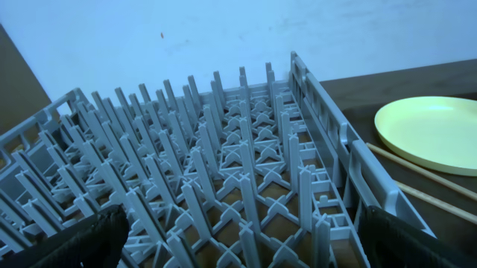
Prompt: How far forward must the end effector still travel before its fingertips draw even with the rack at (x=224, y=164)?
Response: 9.4 inches.

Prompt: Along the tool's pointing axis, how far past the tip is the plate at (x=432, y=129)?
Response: 10.0 inches.

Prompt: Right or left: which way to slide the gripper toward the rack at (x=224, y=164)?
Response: Left.

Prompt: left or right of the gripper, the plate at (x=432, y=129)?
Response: Right.

